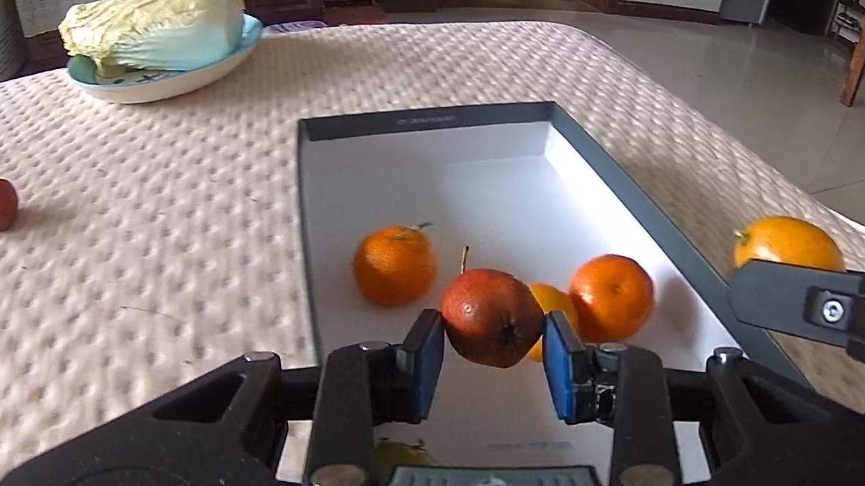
### What's the distance from my viewpoint to the grey-walled box? A rough figure will do.
Around 33 centimeters.

### Which has the larger distance to the camera, the plate or the quilted table cover?
The plate.

### closest to cam between the mandarin and the small red fruit?
The small red fruit.

### What's the grasp width for the mandarin? A rough figure will do.
Around 4 centimeters.

### Give me the width of the small red fruit, please. A rough figure will do.
Around 3 centimeters.

### Which is more close to camera, the cabbage or the big orange?
The big orange.

